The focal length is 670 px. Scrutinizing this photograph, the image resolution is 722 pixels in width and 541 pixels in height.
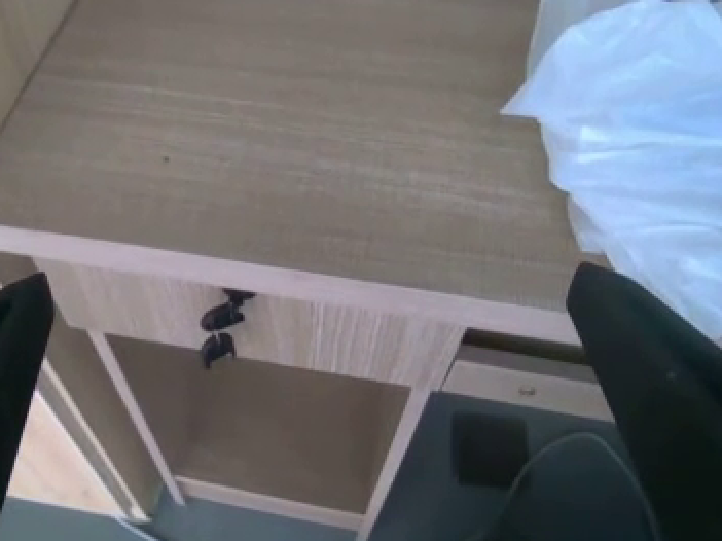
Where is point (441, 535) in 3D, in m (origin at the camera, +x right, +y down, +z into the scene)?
(0.121, 0.408, 1.027)

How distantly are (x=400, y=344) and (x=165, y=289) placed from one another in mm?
169

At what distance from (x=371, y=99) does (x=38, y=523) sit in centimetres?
87.1

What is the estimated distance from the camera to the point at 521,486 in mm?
1086

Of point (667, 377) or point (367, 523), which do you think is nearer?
point (667, 377)

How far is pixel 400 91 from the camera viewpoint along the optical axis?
48.6 centimetres

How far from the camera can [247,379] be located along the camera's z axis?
0.996m

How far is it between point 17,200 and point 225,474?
24.33 inches

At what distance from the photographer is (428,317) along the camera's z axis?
41.3 centimetres

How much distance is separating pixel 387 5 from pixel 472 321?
277mm

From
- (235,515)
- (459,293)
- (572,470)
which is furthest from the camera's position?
(572,470)

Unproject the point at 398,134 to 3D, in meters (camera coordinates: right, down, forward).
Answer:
(0.022, -0.090, 0.462)

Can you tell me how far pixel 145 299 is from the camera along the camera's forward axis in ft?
1.511

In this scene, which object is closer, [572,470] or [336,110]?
[336,110]

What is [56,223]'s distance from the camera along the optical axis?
0.391 meters

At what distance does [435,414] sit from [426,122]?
2.479 feet

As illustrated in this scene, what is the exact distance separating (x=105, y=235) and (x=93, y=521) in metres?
0.762

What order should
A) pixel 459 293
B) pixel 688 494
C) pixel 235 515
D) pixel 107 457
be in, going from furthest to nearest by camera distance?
pixel 235 515 > pixel 107 457 > pixel 459 293 > pixel 688 494

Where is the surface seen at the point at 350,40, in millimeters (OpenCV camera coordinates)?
(-10, -172, 516)

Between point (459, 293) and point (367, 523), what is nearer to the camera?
point (459, 293)

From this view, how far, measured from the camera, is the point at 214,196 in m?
0.415

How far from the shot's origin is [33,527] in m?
0.951

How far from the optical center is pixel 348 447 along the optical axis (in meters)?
0.959
